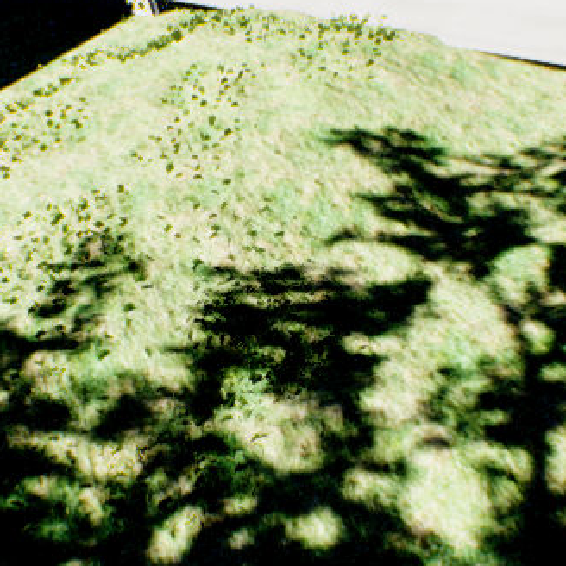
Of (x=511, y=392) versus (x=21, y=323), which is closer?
(x=511, y=392)

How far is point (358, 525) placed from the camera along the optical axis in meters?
4.17

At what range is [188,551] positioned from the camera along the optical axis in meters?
4.13

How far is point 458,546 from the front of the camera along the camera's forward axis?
13.1 feet

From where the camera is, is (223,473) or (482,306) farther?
(482,306)

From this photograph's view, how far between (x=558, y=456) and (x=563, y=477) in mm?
170

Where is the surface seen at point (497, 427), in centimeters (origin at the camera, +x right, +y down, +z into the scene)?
(174, 119, 460)

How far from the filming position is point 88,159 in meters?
7.42

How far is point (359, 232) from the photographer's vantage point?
619 cm

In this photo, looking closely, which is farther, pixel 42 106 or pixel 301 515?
pixel 42 106

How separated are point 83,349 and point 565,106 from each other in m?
7.06

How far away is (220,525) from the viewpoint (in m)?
4.19

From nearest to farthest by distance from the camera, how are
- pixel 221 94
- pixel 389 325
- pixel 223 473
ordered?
pixel 223 473 < pixel 389 325 < pixel 221 94

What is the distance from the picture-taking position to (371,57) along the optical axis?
847cm

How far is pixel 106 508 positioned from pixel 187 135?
4.89 metres

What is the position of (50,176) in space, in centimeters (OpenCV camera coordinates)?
(-312, -141, 725)

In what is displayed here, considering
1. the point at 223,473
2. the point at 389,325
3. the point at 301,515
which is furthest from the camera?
the point at 389,325

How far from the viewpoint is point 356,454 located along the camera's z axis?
4557 millimetres

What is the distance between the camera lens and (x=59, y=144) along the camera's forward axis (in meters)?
7.84

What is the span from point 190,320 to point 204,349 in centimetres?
35

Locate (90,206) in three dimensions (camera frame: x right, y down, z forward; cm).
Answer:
(-237, -93, 665)

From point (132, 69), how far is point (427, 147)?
5.24 m

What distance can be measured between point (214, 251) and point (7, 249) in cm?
245
